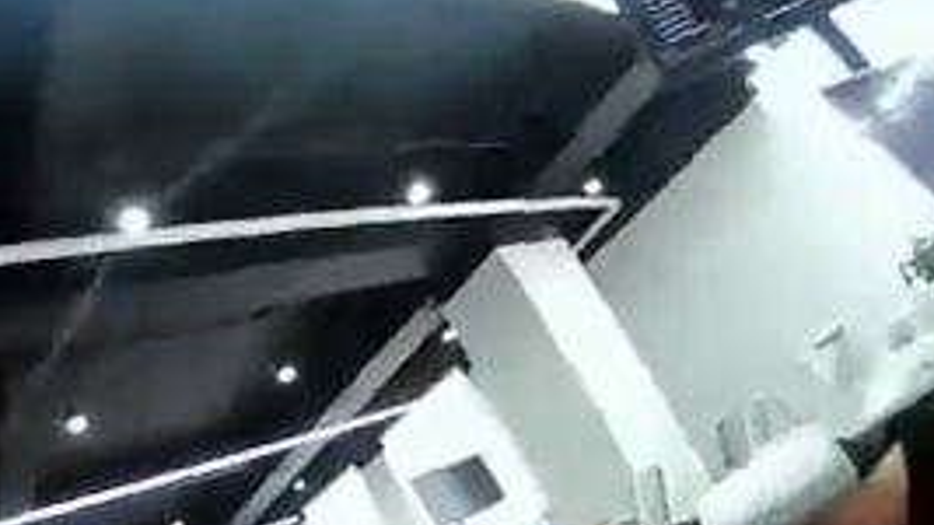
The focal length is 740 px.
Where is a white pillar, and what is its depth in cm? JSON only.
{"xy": [561, 372], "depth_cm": 438.6}
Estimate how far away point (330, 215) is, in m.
3.639
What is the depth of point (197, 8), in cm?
238.4
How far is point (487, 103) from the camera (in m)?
3.714
